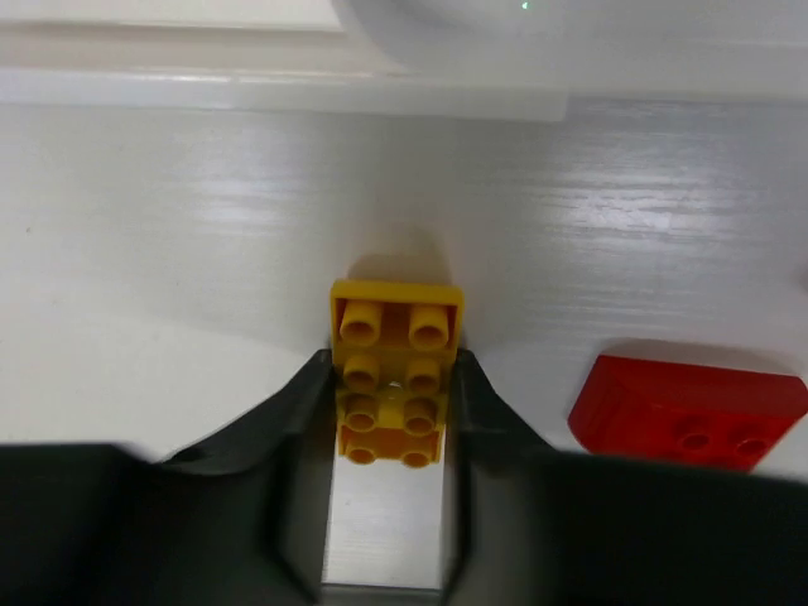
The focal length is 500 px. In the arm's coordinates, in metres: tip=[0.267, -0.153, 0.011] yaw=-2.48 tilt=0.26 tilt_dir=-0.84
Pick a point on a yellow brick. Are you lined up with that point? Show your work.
Yellow brick: at (394, 366)
Spot straight below the gripper: (383, 362)
Offset right in the image ≈ 0.004 m
Offset up in the image ≈ 0.011 m
Image right, in the arm's axes = (cos(yaw), sin(yaw)) = (cos(-2.48), sin(-2.48)) = (-0.789, -0.614)
Image up, in the arm's axes = (-sin(yaw), cos(yaw)) = (0.614, -0.789)
Move = offset right · image right + offset up · image up = 0.004 · (-0.789, -0.614) + 0.011 · (0.614, -0.789) = (0.004, -0.011) m
New position = tip + move = (0.267, -0.153) + (0.004, -0.011) = (0.271, -0.164) m
Length of the move = √(0.004² + (-0.011)²) = 0.012 m
Lined up (within 0.02 m)? 0.012 < 0.02, so yes
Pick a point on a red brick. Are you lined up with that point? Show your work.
Red brick: at (688, 409)
Spot straight below the gripper: (383, 362)
Offset right in the image ≈ 0.084 m
Offset up in the image ≈ 0.000 m
Image right, in the arm's axes = (cos(yaw), sin(yaw)) = (cos(-2.48), sin(-2.48)) = (-0.789, -0.614)
Image up, in the arm's axes = (-sin(yaw), cos(yaw)) = (0.614, -0.789)
Move = offset right · image right + offset up · image up = 0.084 · (-0.789, -0.614) + 0.000 · (0.614, -0.789) = (-0.066, -0.052) m
New position = tip + move = (0.267, -0.153) + (-0.066, -0.052) = (0.201, -0.205) m
Length of the move = √((-0.066)² + (-0.052)²) = 0.084 m
Lined up (within 0.02 m)? 0.084 ≥ 0.02, so no
